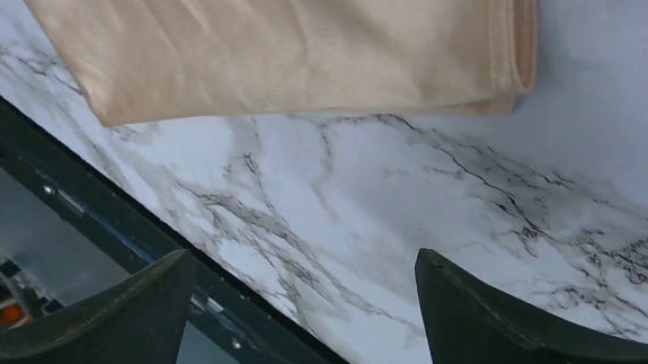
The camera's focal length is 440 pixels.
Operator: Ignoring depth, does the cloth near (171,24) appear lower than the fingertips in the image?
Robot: No
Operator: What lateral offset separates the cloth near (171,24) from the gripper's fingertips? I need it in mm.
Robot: Left: 61 mm
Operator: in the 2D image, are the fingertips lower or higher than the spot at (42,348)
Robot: Higher
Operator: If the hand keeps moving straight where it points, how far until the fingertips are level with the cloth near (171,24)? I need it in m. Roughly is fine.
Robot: ~0.11 m
